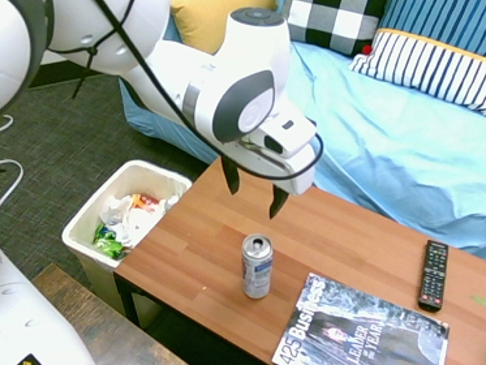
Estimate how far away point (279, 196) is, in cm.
80.9
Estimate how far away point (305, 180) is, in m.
0.748
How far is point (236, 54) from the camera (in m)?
0.613
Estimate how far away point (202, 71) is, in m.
0.613
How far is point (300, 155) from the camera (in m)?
0.721
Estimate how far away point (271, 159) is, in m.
0.760
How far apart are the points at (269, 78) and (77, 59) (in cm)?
27.7
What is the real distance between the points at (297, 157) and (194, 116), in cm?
17.6
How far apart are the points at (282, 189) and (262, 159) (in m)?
0.060
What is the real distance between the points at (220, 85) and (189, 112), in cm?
5.3
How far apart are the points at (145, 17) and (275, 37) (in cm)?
26.4
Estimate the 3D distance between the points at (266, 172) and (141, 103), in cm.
22.4
